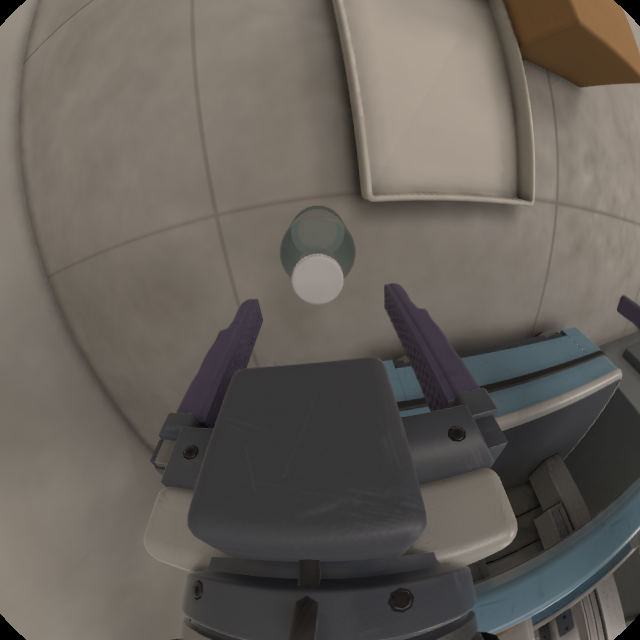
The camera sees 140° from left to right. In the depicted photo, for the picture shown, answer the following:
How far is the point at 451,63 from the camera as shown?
0.699 ft

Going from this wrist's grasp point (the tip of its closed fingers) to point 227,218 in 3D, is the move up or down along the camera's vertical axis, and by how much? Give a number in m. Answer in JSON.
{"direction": "up", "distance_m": 0.137}

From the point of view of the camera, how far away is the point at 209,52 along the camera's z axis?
0.211 meters

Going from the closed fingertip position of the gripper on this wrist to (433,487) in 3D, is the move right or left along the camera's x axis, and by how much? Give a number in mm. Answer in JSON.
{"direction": "right", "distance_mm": 22}

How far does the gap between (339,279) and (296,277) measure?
31mm

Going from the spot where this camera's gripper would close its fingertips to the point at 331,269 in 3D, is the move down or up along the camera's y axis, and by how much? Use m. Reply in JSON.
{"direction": "up", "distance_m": 0.025}

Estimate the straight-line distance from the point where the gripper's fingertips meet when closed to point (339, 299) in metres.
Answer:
0.251

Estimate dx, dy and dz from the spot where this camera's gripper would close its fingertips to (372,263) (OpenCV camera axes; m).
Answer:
(0.079, -0.075, 0.218)

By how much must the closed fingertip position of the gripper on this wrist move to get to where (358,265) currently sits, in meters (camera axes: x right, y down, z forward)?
(0.057, -0.071, 0.220)

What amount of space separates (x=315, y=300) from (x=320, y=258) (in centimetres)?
3.3

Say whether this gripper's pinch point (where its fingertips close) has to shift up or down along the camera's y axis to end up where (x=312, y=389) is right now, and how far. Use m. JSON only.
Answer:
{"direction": "down", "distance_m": 0.023}

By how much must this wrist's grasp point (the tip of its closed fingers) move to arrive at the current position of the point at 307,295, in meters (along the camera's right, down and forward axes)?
(-0.010, -0.007, 0.025)

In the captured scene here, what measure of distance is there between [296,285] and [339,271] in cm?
3.3

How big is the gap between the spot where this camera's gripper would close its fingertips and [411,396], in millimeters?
253

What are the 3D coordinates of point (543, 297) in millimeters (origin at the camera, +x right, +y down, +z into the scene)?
(474, -48, 412)

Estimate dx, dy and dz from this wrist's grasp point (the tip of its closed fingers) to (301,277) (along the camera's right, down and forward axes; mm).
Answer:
(-15, -19, 18)

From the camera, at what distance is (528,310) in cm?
42.8

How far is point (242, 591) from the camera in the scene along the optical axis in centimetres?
2.2

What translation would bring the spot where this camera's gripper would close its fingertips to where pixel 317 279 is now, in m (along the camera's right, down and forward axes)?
(-0.003, -0.018, 0.019)

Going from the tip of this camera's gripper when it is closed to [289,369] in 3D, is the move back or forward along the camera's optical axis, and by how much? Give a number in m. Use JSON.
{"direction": "back", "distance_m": 0.119}
